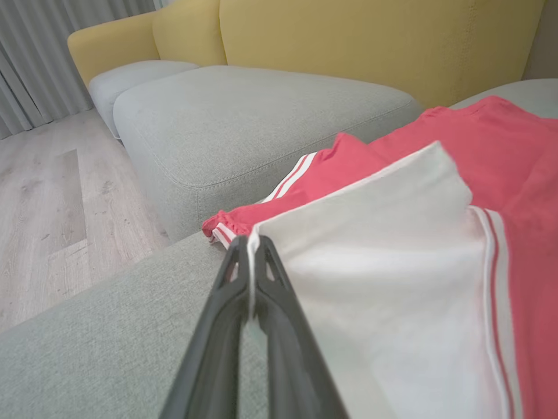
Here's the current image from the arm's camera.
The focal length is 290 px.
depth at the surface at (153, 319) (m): 0.187
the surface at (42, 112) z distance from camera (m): 2.556
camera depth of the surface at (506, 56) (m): 0.648
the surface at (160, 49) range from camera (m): 2.130
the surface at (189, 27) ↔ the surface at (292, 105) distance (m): 1.350
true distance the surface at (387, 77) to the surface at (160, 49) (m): 2.040
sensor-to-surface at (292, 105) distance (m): 0.574
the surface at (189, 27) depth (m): 1.536
